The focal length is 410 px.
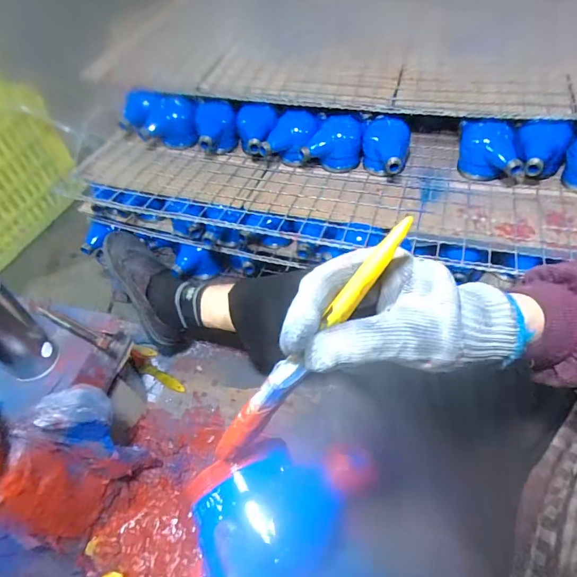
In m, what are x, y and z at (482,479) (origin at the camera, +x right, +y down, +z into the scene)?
(0.180, 0.177, 0.380)

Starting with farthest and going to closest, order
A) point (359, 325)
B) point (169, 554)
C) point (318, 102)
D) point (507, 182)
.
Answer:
1. point (318, 102)
2. point (507, 182)
3. point (169, 554)
4. point (359, 325)

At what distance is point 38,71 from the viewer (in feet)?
3.72

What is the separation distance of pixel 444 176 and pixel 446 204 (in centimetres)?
8.3

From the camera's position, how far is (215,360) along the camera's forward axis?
32.83 inches

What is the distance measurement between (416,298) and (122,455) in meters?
0.53

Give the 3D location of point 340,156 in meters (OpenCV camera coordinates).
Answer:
(0.094, -0.238, 0.736)

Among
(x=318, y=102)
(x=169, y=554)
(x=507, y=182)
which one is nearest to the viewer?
(x=169, y=554)

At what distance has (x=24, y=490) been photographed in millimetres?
472

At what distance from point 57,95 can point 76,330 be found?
97.9 centimetres

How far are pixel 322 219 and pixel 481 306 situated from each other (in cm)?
44.2

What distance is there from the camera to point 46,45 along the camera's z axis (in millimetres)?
1056

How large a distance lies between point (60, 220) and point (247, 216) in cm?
71.0

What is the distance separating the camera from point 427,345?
0.23 meters

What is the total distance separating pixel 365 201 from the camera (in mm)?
687

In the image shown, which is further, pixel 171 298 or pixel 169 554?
pixel 171 298

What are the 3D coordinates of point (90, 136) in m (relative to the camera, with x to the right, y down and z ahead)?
(-0.650, -0.500, 1.348)

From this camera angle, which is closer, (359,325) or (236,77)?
(359,325)

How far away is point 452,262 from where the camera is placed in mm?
587

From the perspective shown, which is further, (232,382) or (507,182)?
(232,382)

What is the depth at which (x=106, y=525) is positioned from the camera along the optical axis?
62.4cm

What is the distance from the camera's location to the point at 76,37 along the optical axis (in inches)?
41.13

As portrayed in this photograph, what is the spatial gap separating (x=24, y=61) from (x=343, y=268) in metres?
1.28
